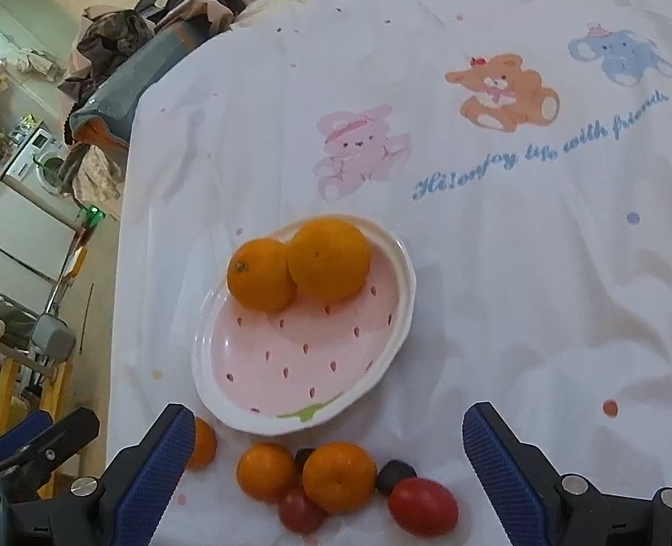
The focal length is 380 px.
How far does the white cloth at (560,278) lie from the point of view of this shot? Measure in centimetres. Roughly is fine. roughly 22 centimetres
Tell me: the spot at (582,280) or the pink strawberry-print plate at (307,352), which is nearer the camera? the spot at (582,280)
Using depth, how far is the pink strawberry-print plate at (307,352) from the spot at (208,322)? Measure in centimetres. Roughly is fine. roughly 10 centimetres
Which is closer to where the photo was taken from, the spot at (208,322) or the spot at (652,278)? the spot at (652,278)
